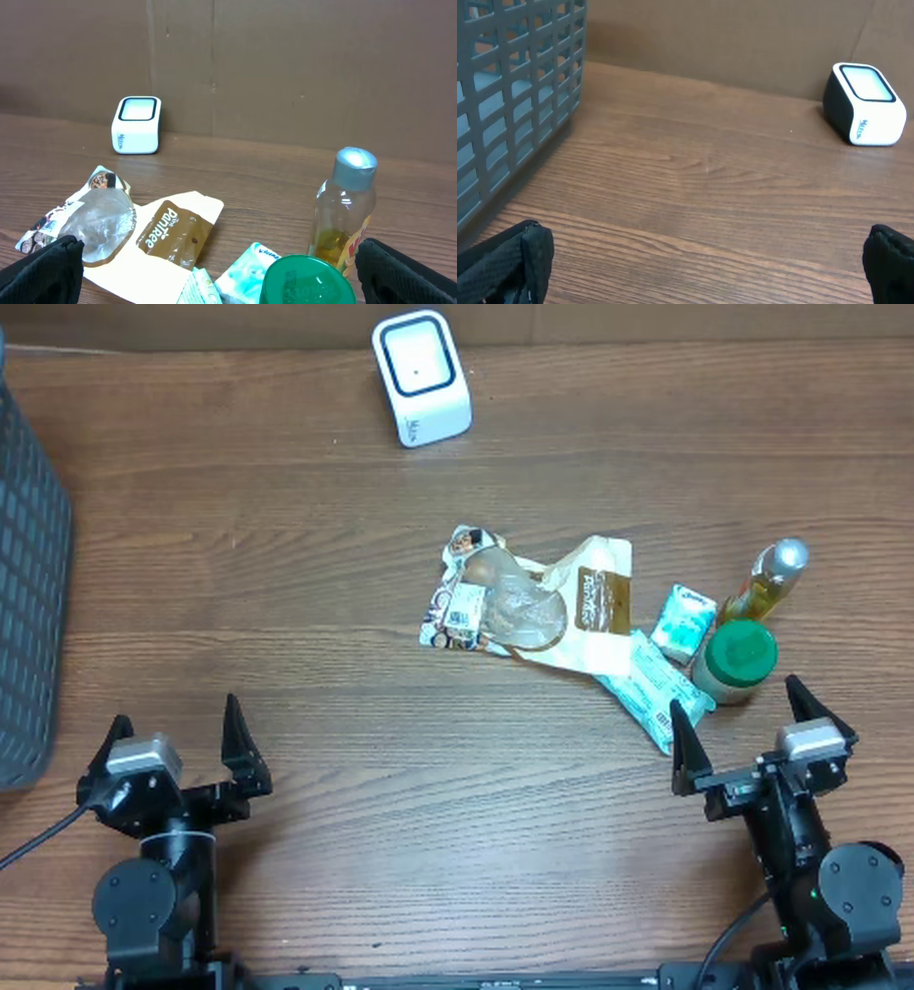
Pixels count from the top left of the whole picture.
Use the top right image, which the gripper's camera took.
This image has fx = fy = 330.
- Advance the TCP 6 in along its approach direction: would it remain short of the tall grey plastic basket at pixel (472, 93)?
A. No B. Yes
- A. No
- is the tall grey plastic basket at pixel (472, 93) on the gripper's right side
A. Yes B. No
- B. No
